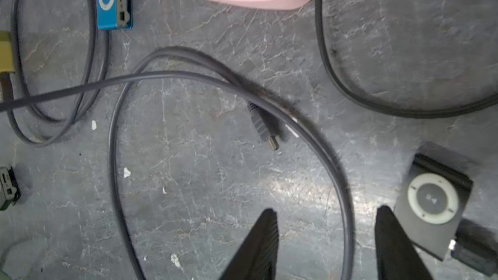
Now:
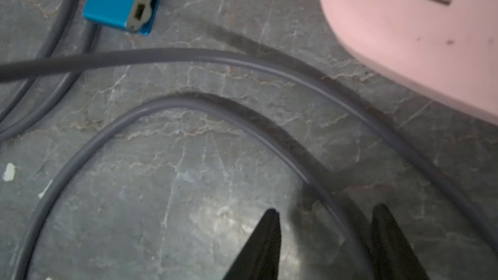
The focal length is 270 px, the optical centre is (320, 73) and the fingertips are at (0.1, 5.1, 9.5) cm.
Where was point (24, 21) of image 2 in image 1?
[77, 45]
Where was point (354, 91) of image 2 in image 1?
[225, 19]
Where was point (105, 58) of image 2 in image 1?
[117, 48]
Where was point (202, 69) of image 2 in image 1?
[159, 35]
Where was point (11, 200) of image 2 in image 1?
[99, 138]
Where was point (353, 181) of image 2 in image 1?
[234, 64]
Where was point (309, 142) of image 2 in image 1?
[212, 53]
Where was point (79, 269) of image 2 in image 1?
[135, 157]
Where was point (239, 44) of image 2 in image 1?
[172, 15]
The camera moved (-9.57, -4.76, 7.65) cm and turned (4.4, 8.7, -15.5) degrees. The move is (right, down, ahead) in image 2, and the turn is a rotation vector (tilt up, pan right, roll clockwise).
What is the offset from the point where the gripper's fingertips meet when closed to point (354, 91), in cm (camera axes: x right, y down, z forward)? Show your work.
In image 1: (225, 19)
Lens distortion: small
With the camera's turn undone = (225, 19) rotated by (-4.4, -8.7, 15.5) degrees = (195, 7)
Disparity in x = 195 - 354 = -159 px
Pixels from centre = 195 - 320 = -125 px
Depth = (focal length × move right - pixels from centre × move ahead) / disparity = (270 × (-9.57) - (-125) × 7.65) / (-159) = (-2583.9 - (-956.25)) / (-159) = -1627.65 / (-159) = 10.2 cm
Right of the camera = (x - centre x) × depth / focal length = (354 - 320) × 10.2 / 270 = 1.3 cm
Down from the camera = (y - centre y) × depth / focal length = (91 - 73) × 10.2 / 270 = 0.7 cm
Offset = (right, down, depth) - fingertips = (1.3, 0.7, 10.2) - (0.1, 5.1, 9.5) = (1.2, -4.4, 0.7) cm
Would closing now pinch that exact spot? no
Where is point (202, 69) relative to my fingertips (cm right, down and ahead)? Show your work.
In image 1: (159, 35)
Lens distortion: small
With the camera's turn undone = (159, 35) rotated by (-4.4, -8.7, 15.5) degrees = (116, 2)
Disparity in x = 116 - 202 = -86 px
Pixels from centre = 116 - 320 = -204 px
Depth = (focal length × move right - pixels from centre × move ahead) / disparity = (270 × (-9.57) - (-204) × 7.65) / (-86) = (-2583.9 - (-1560.6)) / (-86) = -1023.3 / (-86) = 11.9 cm
Right of the camera = (x - centre x) × depth / focal length = (202 - 320) × 11.9 / 270 = -5.2 cm
Down from the camera = (y - centre y) × depth / focal length = (69 - 73) × 11.9 / 270 = -0.2 cm
Offset = (right, down, depth) - fingertips = (-5.2, -0.2, 11.9) - (0.1, 5.1, 9.5) = (-5.3, -5.3, 2.4) cm
Would closing now pinch that exact spot? no
